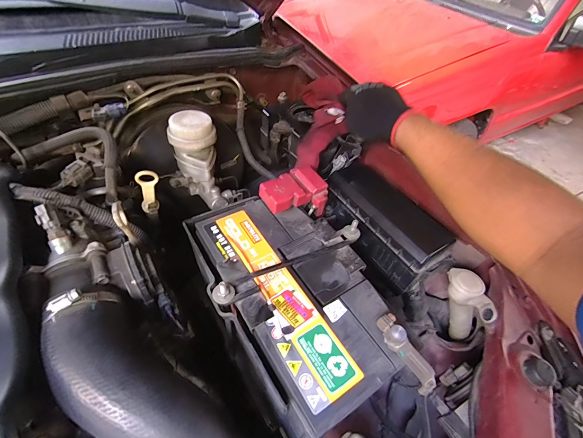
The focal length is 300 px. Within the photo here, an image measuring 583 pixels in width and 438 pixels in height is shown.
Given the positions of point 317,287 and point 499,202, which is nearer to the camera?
point 499,202

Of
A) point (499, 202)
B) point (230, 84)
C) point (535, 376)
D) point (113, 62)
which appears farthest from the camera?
point (230, 84)

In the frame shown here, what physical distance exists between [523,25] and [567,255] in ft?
6.026

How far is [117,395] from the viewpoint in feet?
0.828

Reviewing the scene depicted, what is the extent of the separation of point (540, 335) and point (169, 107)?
733mm

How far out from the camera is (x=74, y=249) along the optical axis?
358 mm

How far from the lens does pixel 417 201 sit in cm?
55.5

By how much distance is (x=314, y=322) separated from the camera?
344 millimetres

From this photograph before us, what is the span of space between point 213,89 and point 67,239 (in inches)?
15.10

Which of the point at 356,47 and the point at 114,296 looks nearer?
the point at 114,296

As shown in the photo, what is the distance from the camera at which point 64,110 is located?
455 millimetres

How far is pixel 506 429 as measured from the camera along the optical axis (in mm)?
322

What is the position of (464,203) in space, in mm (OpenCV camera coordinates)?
(198, -18, 339)

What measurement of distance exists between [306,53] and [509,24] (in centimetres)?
154.2

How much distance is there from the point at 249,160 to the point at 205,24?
11.35 inches

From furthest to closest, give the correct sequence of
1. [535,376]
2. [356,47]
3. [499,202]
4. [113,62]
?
[356,47] > [113,62] > [535,376] > [499,202]

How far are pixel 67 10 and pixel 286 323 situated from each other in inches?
24.77

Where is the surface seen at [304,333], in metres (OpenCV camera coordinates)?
(0.014, 0.129, 0.334)

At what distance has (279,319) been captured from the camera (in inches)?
13.54

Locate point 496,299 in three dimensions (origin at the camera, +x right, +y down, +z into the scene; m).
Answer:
(0.285, 0.111, 0.412)

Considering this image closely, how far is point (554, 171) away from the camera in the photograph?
201.8cm

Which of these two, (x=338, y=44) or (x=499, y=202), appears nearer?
(x=499, y=202)

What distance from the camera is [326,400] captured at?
292 millimetres
